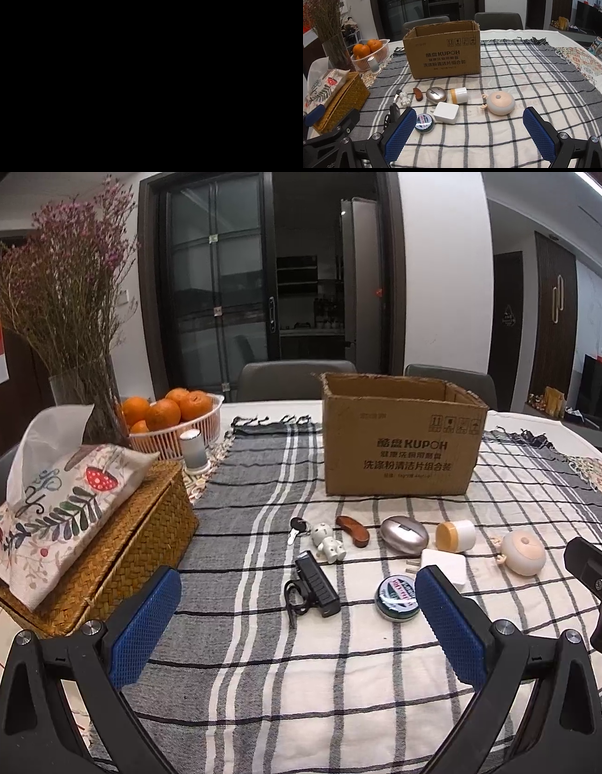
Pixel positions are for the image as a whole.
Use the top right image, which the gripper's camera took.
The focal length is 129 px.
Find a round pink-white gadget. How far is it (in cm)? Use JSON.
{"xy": [500, 103], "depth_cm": 28.5}
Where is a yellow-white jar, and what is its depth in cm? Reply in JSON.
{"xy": [459, 95], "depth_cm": 31.0}
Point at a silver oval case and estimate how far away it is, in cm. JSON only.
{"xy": [435, 93], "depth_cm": 32.3}
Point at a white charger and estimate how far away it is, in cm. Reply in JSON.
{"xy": [447, 112], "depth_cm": 28.1}
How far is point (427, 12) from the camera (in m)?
1.531
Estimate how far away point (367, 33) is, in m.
1.446
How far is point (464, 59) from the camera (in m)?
0.390
